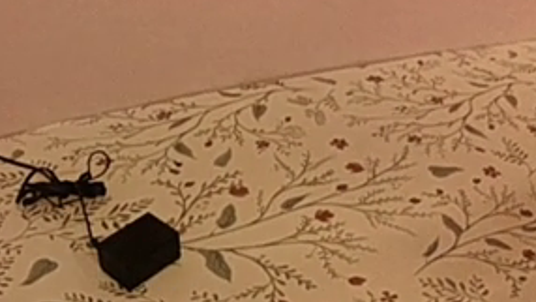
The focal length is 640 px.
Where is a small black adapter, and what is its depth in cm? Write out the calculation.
Pixel: (145, 246)
Edge pixels: (106, 272), (171, 228)
Size in the image = √((171 - 106)² + (272 - 228)²) = 78 px
Real size ≈ 5.5 cm
Distance = focal length · real size / size in the image = 640 · 5.5 / 78 = 45.1 cm
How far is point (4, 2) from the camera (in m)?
0.532
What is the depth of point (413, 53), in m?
0.726
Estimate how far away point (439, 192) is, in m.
0.515
